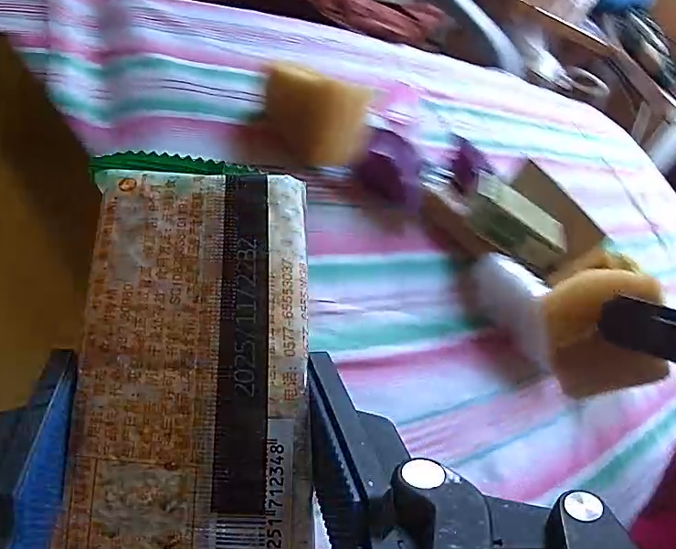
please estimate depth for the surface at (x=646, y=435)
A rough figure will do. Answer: ~0.39 metres.
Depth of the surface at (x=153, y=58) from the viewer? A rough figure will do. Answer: ~0.37 metres.
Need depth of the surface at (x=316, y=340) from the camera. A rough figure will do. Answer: ~0.29 metres.
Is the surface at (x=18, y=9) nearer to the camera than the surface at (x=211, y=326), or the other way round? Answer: The surface at (x=211, y=326).
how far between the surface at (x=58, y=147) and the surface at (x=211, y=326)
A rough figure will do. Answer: ~0.18 metres.
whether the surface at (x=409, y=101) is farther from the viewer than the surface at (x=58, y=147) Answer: Yep.
